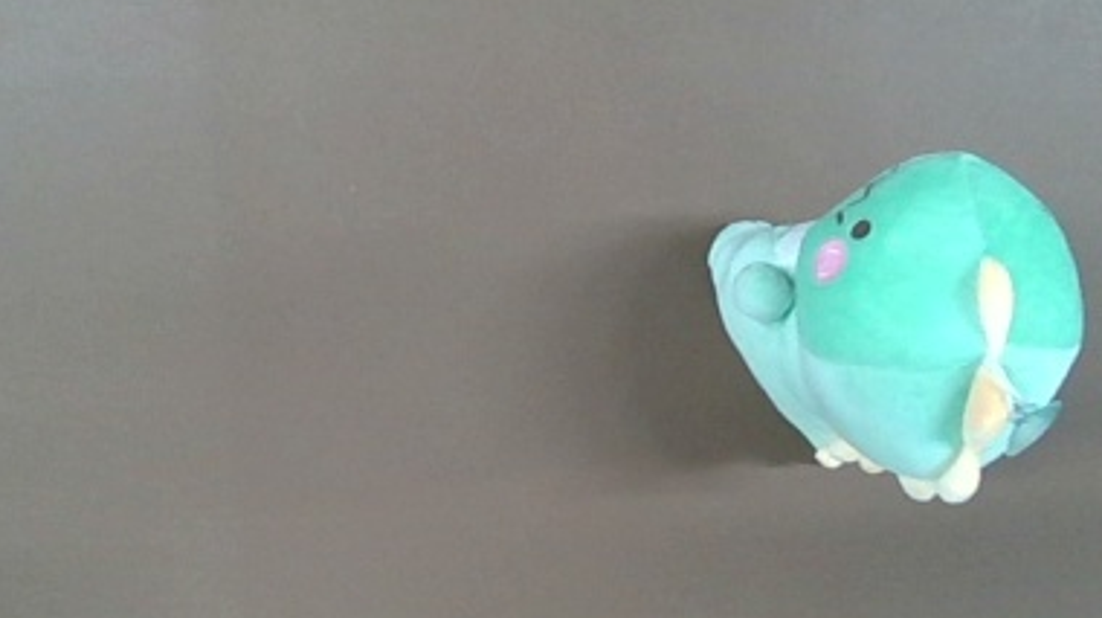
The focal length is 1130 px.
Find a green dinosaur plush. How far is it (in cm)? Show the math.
Pixel: (912, 320)
Edges: (862, 189), (971, 492)
Size in pixels = sqrt((971 - 862)**2 + (492 - 189)**2) = 322 px
Physical size ~ 12.1 cm
Distance = focal length * physical size / size in pixels = 1130 * 12.1 / 322 = 42.5 cm
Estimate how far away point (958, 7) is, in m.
0.557
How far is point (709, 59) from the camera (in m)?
0.562
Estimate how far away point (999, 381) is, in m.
0.397
